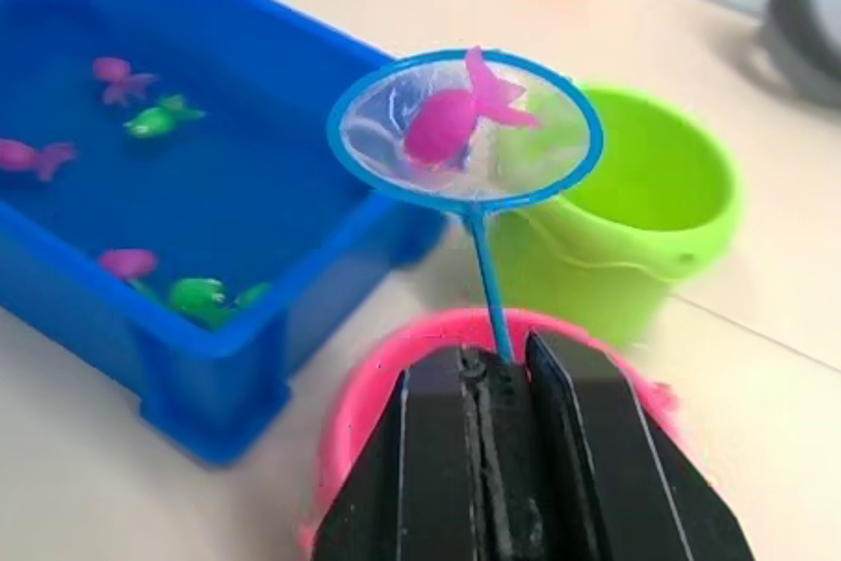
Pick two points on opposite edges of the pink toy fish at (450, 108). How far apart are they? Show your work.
Actual size: about 3.2 cm
Opposite edges: (409, 126), (512, 84)
Size in the image = sqrt((512 - 409)^2 + (126 - 84)^2) = 111 px
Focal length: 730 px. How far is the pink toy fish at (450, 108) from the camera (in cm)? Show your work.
Depth = focal length * actual size / size in the image = 730 * 3.2 / 111 = 21.0 cm
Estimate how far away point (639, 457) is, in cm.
6.6
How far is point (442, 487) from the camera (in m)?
0.06
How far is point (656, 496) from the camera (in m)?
0.06
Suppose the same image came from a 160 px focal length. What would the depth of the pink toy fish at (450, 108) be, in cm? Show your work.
Depth = focal length * actual size / size in the image = 160 * 3.2 / 111 = 4.6 cm
